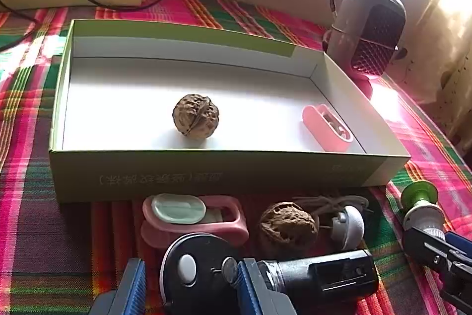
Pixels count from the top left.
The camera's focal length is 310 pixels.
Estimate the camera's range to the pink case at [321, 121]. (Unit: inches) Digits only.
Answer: 8.5
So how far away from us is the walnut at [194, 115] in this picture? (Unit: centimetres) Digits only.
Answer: 17.1
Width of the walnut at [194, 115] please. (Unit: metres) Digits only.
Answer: 0.027
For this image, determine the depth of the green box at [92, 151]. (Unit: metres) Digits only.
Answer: 0.115
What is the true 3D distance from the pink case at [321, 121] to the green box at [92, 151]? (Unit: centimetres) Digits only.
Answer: 17.5
